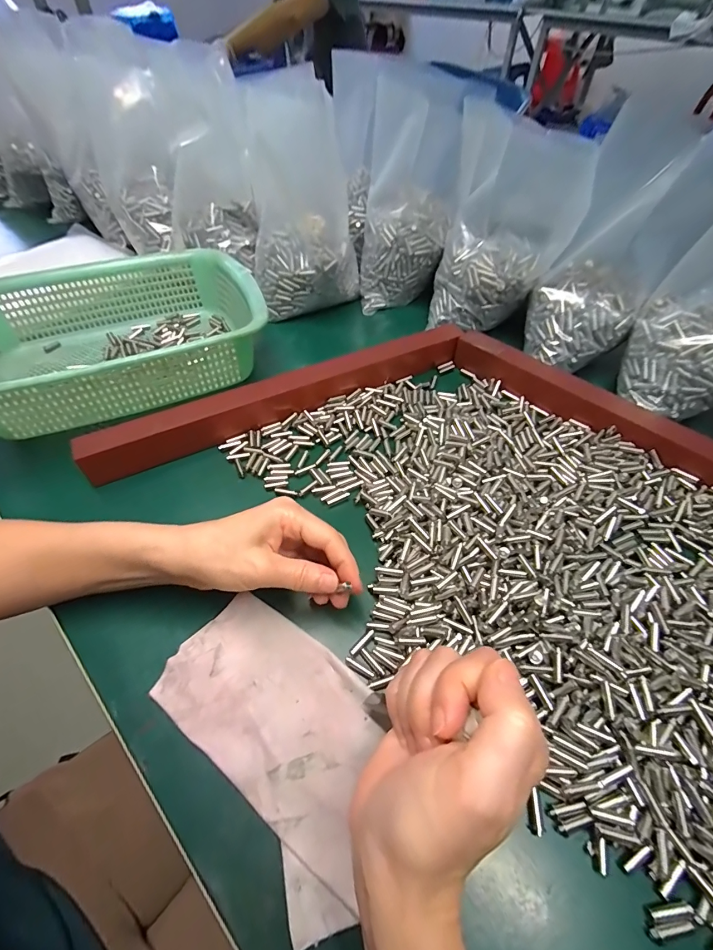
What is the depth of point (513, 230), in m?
0.398
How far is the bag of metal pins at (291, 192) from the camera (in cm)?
47.9
